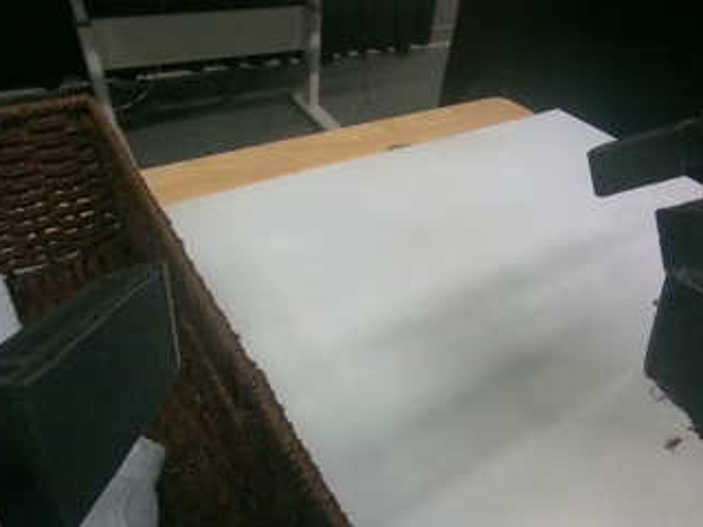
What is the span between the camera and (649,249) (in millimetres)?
426

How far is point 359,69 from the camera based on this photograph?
2401 mm

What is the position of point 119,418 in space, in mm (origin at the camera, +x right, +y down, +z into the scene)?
(-34, 22, 70)

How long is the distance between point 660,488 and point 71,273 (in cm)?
39.7

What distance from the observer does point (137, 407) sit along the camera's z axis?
0.074 metres

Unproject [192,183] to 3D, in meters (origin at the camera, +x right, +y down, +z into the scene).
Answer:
(-0.158, -0.080, 0.480)

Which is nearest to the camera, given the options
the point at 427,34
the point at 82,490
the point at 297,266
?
the point at 82,490

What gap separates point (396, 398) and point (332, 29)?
239.6 cm

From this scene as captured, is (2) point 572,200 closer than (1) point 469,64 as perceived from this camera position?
Yes

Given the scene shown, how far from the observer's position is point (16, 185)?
0.298 m

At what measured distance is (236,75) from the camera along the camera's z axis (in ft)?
7.118

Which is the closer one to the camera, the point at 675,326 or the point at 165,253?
the point at 675,326

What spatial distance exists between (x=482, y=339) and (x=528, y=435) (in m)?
0.073

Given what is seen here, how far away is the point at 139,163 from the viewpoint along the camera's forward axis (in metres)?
1.593

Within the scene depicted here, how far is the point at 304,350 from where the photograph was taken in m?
0.314

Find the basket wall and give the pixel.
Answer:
[220,385]

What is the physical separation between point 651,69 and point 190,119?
1.554m

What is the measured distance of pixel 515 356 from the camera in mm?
323
